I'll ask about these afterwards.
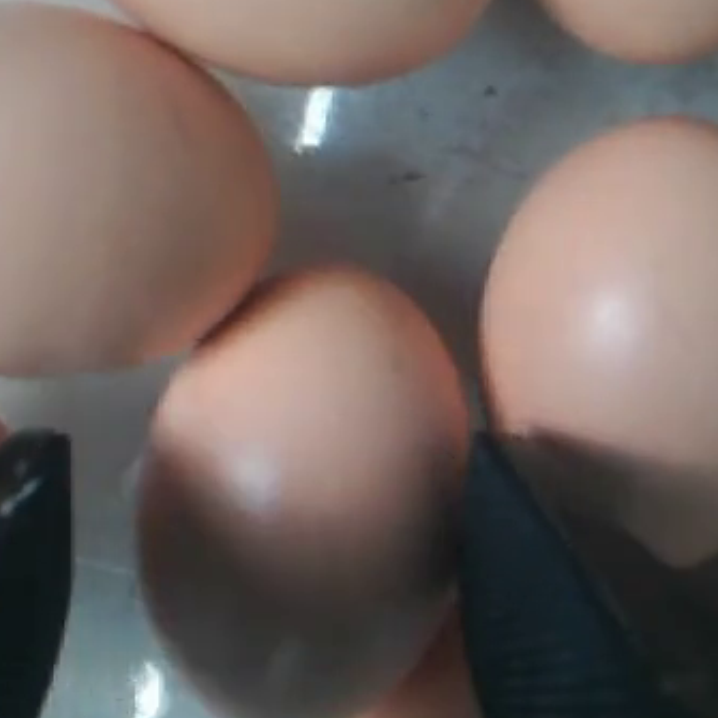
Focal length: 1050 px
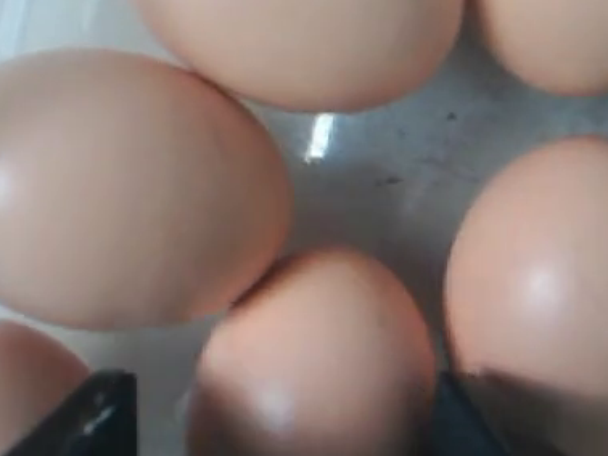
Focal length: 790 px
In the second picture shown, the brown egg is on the left.
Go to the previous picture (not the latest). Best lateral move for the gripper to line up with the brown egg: left.
